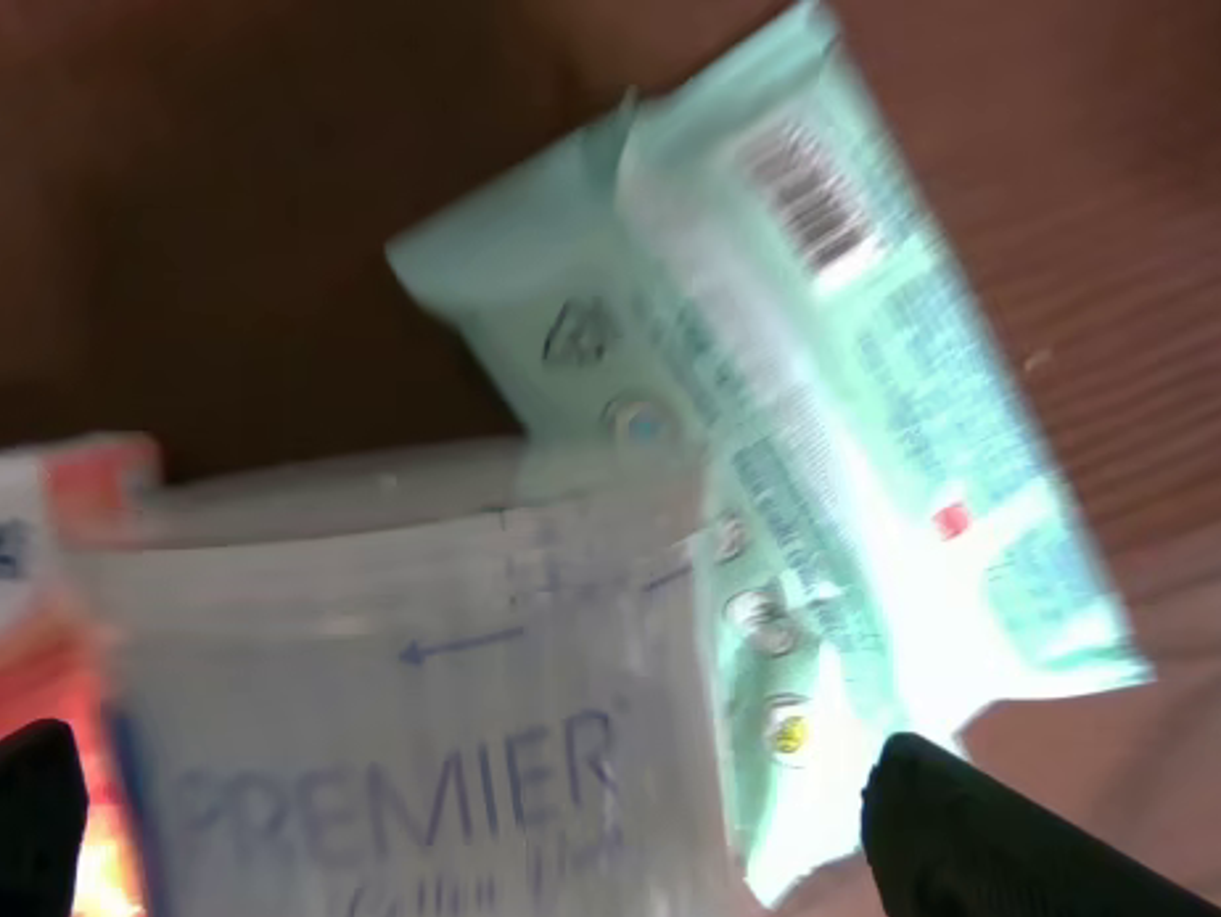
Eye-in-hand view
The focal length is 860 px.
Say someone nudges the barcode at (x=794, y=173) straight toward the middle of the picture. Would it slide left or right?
Left.

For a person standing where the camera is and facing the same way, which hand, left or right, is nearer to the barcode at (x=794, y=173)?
Right.

